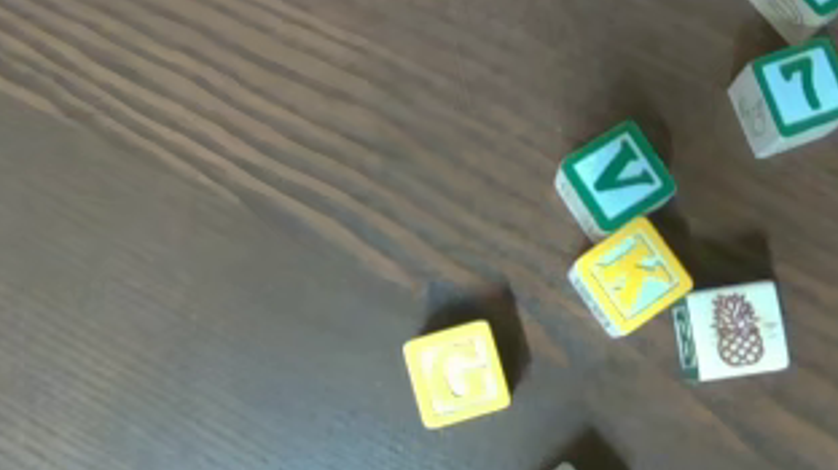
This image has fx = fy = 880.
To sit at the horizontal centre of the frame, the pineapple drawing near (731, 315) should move left.
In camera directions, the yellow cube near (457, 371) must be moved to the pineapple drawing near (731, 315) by 9.1 centimeters right, 1.9 centimeters up and 0.2 centimeters back.
